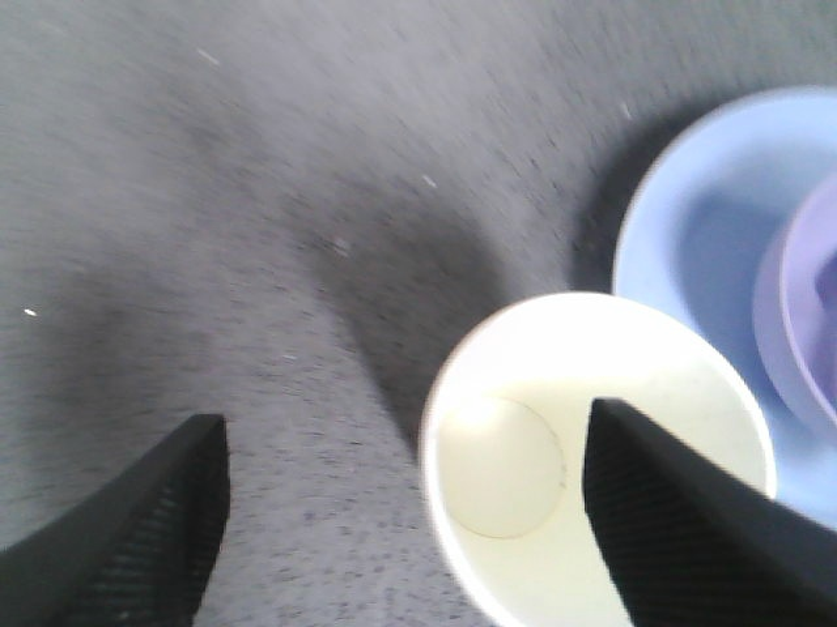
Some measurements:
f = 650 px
Someone directly behind the camera, looking where it looks, wants to face the bowl located at (791,342). Should they turn left or right?
right

If the robot turned its wrist camera as little as possible so that the plate located at (708,209) ended up dead centre, would it turn right or left?
right

Which way should the camera pan to bring the bowl located at (791,342) to the middle of the frame: left or right?
right

Splitting the photo down the middle, which half would be safe to throw away if the plate located at (708,209) is needed, right or left?
left

